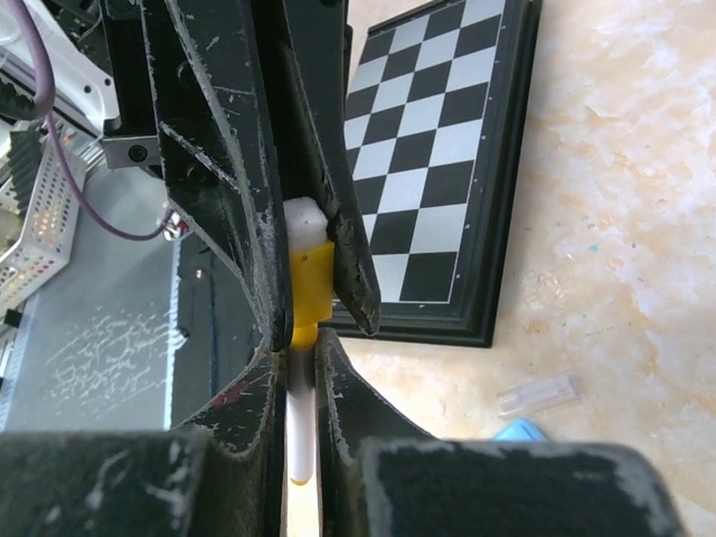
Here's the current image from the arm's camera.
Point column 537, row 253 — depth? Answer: 32.6 centimeters
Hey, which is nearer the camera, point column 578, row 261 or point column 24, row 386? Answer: point column 578, row 261
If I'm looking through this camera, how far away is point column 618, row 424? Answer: 25.8 centimeters
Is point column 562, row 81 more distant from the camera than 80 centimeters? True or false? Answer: false
